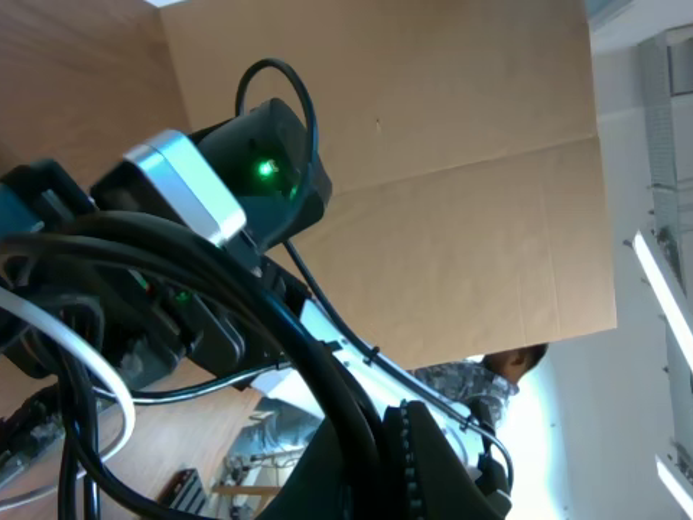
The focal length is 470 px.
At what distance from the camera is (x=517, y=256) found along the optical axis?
0.94 metres

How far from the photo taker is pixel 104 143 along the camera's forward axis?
682mm

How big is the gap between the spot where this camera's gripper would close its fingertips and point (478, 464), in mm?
290

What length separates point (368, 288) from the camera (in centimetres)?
98.9

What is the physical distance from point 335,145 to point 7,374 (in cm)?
63.6

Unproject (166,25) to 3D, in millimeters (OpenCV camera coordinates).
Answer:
(-336, -441, 901)

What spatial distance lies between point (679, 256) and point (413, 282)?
3144 millimetres

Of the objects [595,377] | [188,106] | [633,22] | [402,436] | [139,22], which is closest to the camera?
[402,436]

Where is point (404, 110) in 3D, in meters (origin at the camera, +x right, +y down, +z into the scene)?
(0.112, -0.285, 0.889)

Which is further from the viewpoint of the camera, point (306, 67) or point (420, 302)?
point (420, 302)

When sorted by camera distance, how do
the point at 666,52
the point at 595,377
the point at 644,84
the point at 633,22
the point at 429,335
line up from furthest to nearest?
the point at 595,377 → the point at 644,84 → the point at 666,52 → the point at 633,22 → the point at 429,335

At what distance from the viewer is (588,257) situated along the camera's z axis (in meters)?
0.93

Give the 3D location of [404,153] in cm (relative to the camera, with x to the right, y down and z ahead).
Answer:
(11.5, -20.7, 91.0)

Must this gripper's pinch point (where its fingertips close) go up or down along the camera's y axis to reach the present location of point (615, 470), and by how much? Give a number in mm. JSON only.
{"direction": "down", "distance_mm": 1782}

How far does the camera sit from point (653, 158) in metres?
3.28

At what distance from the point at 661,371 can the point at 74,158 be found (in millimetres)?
4295

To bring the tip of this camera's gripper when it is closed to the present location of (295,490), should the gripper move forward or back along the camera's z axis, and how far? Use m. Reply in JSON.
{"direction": "back", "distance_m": 0.034}

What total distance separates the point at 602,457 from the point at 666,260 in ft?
5.84

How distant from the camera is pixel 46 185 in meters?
0.20

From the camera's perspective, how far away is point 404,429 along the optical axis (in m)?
0.08

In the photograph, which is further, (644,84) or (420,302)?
(644,84)

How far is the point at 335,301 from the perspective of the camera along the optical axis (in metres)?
1.00

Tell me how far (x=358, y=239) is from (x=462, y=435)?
64.1 cm

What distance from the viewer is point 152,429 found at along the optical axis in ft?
2.18

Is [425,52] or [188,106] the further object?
[188,106]

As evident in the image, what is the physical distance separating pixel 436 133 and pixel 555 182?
0.25 m

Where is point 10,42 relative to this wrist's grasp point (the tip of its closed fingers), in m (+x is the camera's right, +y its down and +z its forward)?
(-0.383, -0.279, 0.457)
